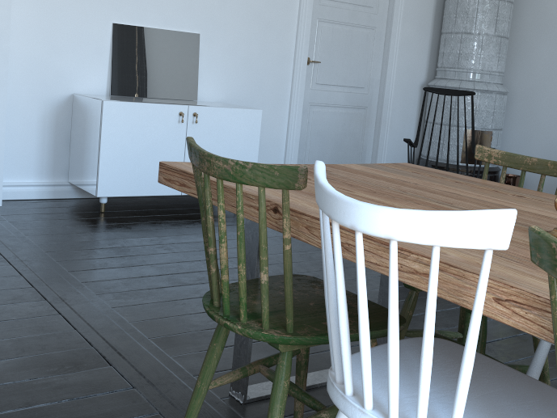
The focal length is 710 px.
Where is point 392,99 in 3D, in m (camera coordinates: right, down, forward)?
(1.05, -1.01, 6.52)

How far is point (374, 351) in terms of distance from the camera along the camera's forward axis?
5.02ft

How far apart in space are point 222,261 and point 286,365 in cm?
27

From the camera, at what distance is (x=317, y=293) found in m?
1.88

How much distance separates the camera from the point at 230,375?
1.88 m

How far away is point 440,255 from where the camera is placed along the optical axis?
1244 mm

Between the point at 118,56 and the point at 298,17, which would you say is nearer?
the point at 118,56

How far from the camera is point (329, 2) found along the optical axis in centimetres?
599

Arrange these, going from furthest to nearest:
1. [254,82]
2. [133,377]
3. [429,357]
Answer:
[254,82]
[133,377]
[429,357]

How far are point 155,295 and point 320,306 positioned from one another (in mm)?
1476

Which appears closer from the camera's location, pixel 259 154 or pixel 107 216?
pixel 107 216

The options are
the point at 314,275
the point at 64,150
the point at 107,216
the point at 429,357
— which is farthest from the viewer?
the point at 64,150

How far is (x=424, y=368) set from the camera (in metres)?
1.15

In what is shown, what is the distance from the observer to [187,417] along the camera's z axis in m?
1.85

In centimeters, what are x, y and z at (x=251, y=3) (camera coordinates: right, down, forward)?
(-21, -161, 548)

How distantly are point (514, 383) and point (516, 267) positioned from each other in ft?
1.10

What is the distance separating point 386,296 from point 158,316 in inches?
36.3

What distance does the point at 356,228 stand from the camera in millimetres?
1153

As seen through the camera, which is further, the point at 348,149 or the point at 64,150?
the point at 348,149

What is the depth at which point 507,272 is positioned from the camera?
1170 mm

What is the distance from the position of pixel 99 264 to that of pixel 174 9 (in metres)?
2.39

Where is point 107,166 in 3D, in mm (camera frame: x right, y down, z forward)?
(-1082, -268, 4489)

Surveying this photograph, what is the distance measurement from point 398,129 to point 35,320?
4.64 m
